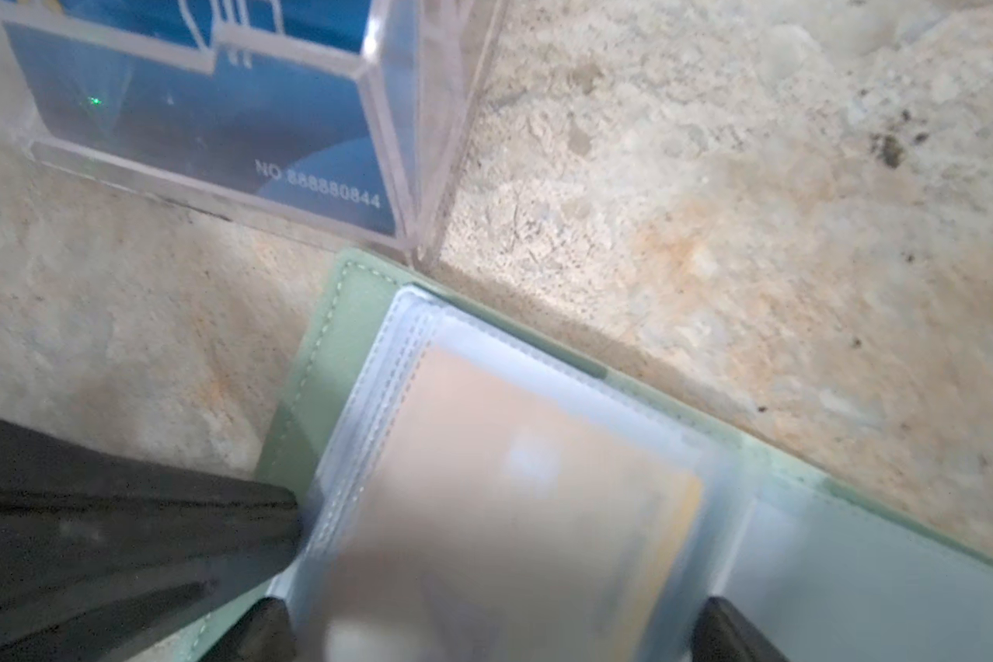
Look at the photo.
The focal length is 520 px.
Query: Starting at the middle of the photo, does the path to the blue VIP card at 167,151 head away from or towards the right border?
Result: away from
Query: If a marble started at the blue VIP card at 167,151 and rolled straight toward the left edge of the photo, would it cross the photo's centre line?
Result: no
